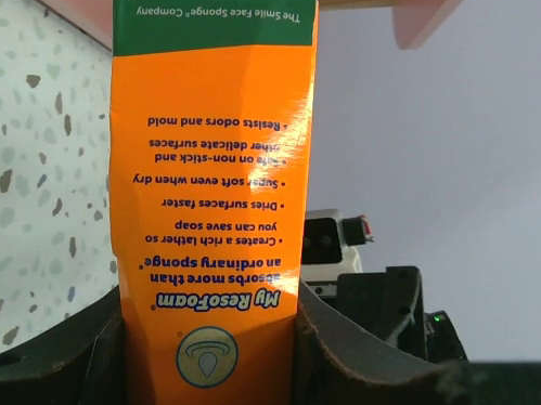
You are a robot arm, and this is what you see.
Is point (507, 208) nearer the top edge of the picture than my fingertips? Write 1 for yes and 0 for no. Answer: 1
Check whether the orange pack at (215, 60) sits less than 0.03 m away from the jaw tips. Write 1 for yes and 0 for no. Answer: 0
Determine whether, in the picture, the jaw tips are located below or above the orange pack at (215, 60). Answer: below
